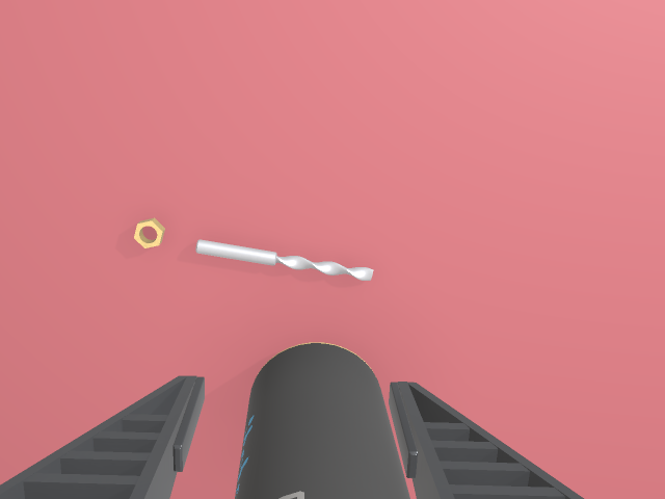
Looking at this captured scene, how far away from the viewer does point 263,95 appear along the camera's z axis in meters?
0.225

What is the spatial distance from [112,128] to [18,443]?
0.137 meters

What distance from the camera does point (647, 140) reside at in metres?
0.237

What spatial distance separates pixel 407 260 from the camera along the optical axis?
24.4 centimetres

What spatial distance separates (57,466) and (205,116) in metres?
0.162

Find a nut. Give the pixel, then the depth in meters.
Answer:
(144, 240), 0.233 meters

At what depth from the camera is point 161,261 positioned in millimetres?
239

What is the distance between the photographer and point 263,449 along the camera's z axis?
0.186 meters

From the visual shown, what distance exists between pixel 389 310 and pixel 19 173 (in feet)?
0.486

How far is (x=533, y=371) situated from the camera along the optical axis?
25.9 cm

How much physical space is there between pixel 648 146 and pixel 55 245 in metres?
0.223

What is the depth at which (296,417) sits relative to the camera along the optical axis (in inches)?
7.63

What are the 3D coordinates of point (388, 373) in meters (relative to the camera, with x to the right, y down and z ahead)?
(0.022, 0.050, 0.256)

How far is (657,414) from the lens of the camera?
0.876 feet

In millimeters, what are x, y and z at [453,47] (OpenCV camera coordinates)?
(42, -71, 224)
